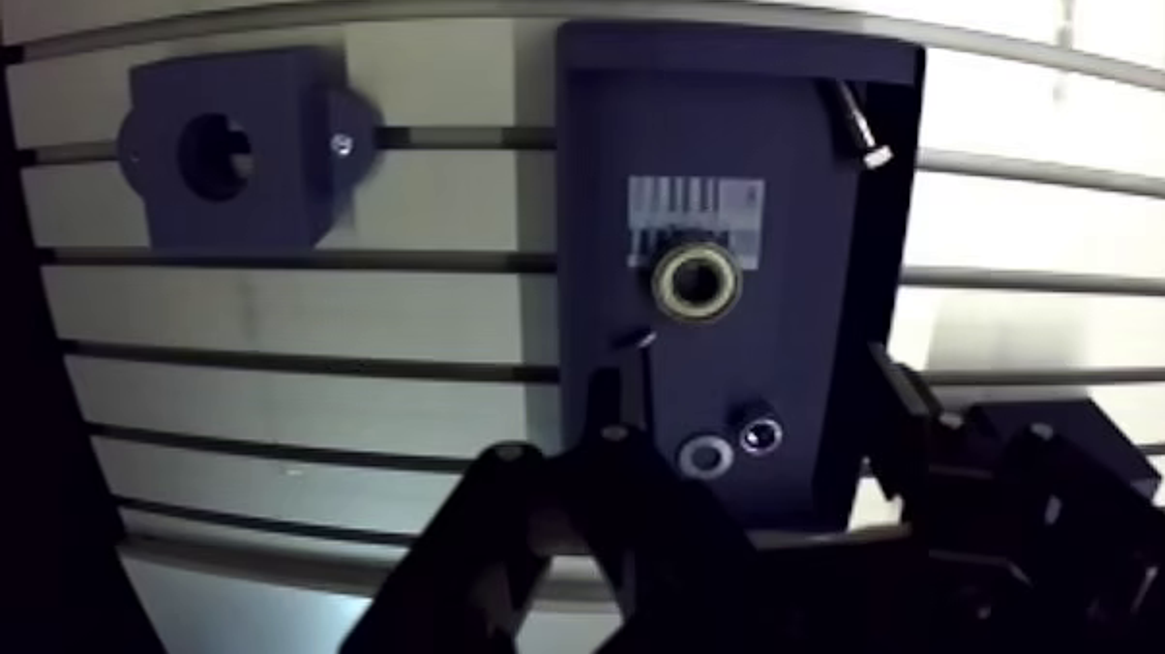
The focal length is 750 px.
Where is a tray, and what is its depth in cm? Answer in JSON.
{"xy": [775, 138], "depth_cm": 26.5}
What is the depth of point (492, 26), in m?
0.253
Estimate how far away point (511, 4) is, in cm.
25.6
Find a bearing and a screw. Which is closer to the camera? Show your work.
Bearing: pixel (693, 281), depth ≈ 28.3 cm
Screw: pixel (864, 126), depth ≈ 25.1 cm
Compare the depths: 25.1 < 28.3
Closer: screw
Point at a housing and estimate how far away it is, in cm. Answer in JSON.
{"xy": [235, 148], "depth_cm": 26.7}
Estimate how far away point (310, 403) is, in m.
0.316
